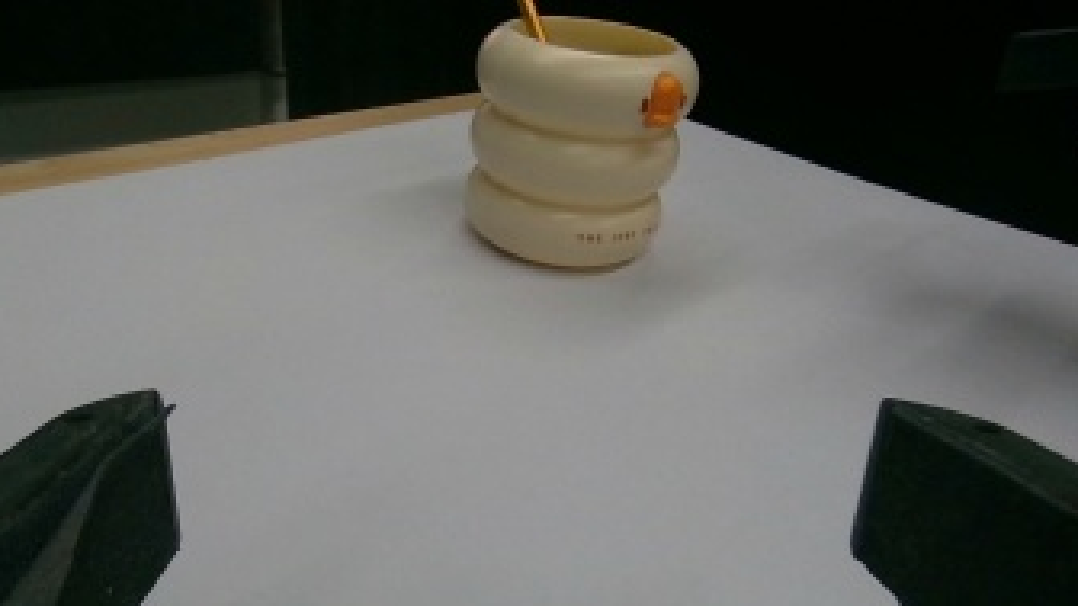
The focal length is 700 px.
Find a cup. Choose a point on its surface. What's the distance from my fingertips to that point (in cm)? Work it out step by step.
Where the fingertips would meet: pixel (502, 431), depth ≈ 11.4 cm
Cup: pixel (591, 91), depth ≈ 28.8 cm
Forward = object depth - fingertip depth = 28.8 - 11.4 = 17.4 cm
Right of the fingertips ≈ 5.2 cm
Down from the fingertips ≈ -13.0 cm
Straight-line distance = sqrt(forward^2 + right^2 + down^2) = sqrt(17.4^2 + 5.2^2 + (-13.0)^2) = 22.3 cm
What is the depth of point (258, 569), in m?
0.192
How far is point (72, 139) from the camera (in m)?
1.570
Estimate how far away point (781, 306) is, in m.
0.338
